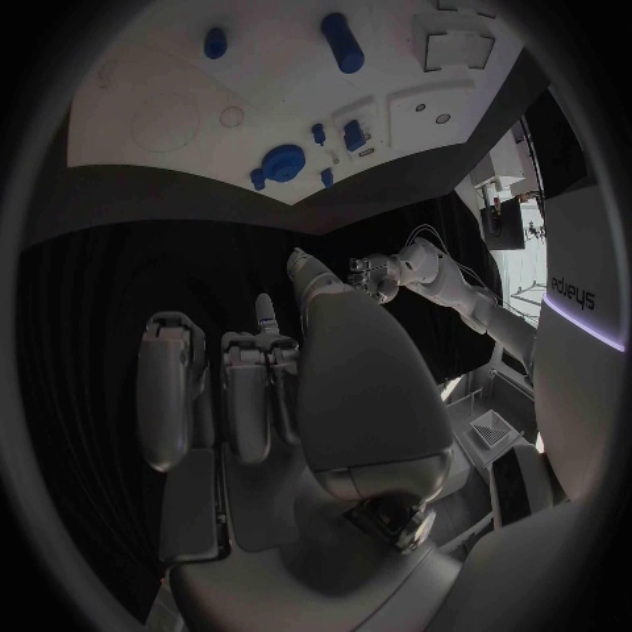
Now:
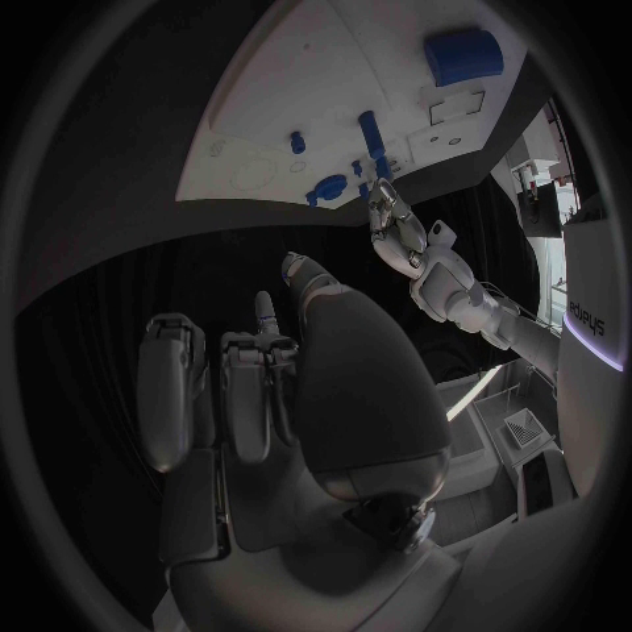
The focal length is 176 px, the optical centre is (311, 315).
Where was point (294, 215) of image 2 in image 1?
[239, 207]
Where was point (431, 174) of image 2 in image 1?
[405, 170]
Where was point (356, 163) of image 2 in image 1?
[317, 128]
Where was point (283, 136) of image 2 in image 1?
[197, 35]
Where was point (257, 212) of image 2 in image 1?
[186, 195]
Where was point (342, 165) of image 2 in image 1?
[298, 127]
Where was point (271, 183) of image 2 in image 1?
[196, 144]
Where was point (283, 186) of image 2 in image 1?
[215, 152]
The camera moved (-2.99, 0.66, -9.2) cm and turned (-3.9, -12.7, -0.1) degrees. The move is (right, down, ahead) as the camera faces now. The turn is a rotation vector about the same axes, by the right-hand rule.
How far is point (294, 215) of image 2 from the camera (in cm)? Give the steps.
Same point in image 1: (239, 207)
Lens distortion: too large to triangulate
Depth by eye ≈ 40.6 cm
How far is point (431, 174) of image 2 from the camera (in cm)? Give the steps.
Same point in image 1: (405, 170)
Lens distortion: too large to triangulate
Depth by eye ≈ 33.5 cm
